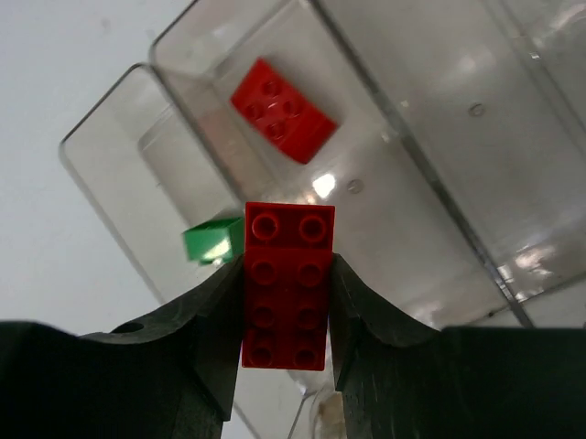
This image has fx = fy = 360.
From the camera's perspective, should a hand pushing the green lego located at (214,240) sideways away from the gripper start on its right or left side?
Right.
If the gripper swept sideways toward the green lego located at (214,240), which of its sides, right or left, would the gripper reach last, as seen from the camera?
Left.
